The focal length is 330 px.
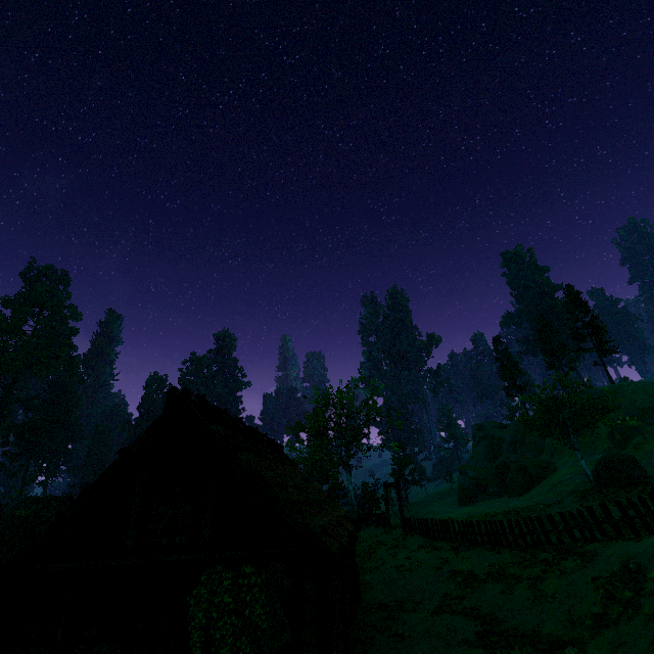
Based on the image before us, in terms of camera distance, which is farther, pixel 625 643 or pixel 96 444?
pixel 96 444

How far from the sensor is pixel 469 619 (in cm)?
1302

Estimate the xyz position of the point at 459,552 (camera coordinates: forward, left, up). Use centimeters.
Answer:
(1850, -749, -1275)

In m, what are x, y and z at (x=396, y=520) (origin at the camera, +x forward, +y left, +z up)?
(47.75, -10.22, -28.28)

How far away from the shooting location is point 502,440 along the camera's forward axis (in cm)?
5538

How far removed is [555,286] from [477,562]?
74679 mm

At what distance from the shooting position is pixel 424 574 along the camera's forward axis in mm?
17938

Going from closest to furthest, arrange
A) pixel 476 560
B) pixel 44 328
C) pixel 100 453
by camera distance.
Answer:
pixel 476 560 < pixel 44 328 < pixel 100 453

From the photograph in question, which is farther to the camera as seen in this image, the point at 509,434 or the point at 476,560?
the point at 509,434

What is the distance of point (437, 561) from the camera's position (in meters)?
18.5

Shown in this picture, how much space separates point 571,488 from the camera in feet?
103

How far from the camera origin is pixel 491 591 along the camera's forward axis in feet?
47.2

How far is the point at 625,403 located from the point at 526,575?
1502 inches

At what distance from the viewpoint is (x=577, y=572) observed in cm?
1205

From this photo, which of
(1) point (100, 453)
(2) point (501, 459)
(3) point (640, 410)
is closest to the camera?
(3) point (640, 410)

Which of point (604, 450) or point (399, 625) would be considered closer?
point (399, 625)

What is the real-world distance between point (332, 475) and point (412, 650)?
53.9 m

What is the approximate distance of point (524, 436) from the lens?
170ft

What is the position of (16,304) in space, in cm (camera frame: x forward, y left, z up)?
(6569, 6230, 462)

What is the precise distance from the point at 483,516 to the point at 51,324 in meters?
84.1

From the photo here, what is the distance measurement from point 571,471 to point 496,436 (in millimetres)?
20914

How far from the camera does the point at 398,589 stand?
57.6 ft

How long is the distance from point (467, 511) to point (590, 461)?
15014 millimetres
